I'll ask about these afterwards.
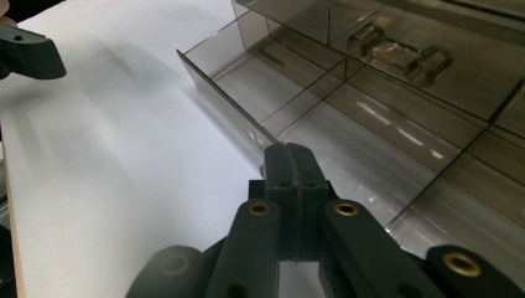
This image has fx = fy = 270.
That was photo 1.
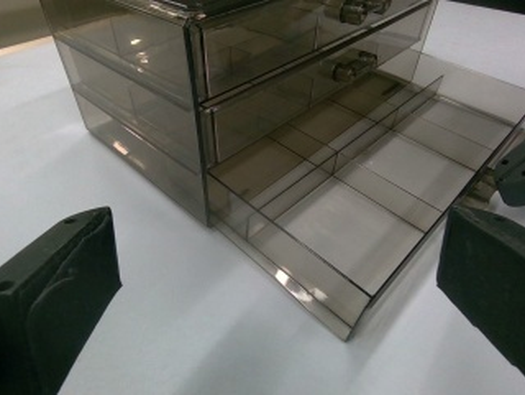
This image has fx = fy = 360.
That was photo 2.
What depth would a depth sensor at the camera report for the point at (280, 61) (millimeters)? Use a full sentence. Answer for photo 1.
The point at (280, 61) sits 187 mm from the camera.
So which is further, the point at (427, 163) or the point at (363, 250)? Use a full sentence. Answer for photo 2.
Depth comparison of the point at (427, 163) and the point at (363, 250): the farther is the point at (427, 163).
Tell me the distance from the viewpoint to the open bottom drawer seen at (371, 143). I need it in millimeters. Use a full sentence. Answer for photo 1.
Measured from the camera, the open bottom drawer seen at (371, 143) is 138 mm away.
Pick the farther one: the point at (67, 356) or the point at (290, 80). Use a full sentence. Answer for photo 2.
Between the point at (67, 356) and the point at (290, 80), the object deeper in the scene is the point at (290, 80).
